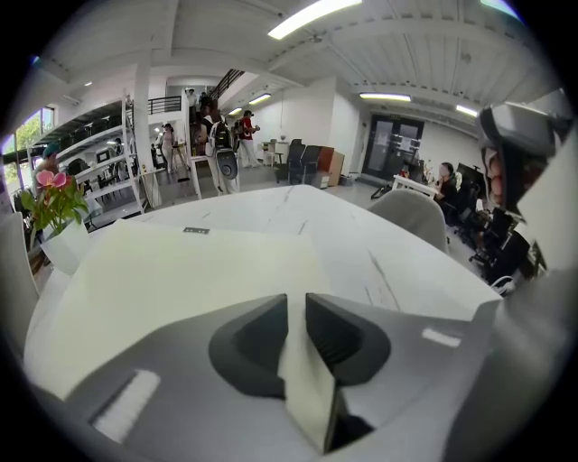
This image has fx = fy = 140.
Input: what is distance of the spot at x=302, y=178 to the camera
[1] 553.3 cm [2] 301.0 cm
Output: [2] 301.0 cm
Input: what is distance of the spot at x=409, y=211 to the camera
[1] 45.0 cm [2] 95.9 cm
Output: [1] 45.0 cm
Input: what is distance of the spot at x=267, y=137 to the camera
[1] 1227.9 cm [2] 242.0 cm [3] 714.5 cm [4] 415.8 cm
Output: [4] 415.8 cm
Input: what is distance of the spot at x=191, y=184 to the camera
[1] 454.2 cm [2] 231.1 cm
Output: [2] 231.1 cm
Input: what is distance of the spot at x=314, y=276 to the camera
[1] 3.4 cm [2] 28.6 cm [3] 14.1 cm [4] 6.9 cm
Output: [3] 14.1 cm
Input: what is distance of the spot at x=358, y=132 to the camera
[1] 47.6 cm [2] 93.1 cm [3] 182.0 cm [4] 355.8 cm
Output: [4] 355.8 cm
